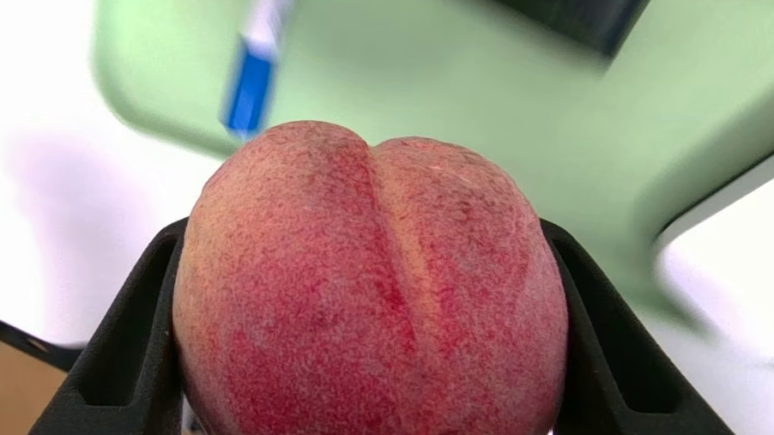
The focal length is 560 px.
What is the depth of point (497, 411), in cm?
7.6
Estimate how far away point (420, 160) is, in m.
0.090
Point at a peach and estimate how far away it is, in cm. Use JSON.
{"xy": [368, 324], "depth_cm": 7.3}
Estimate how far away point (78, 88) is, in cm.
29.2
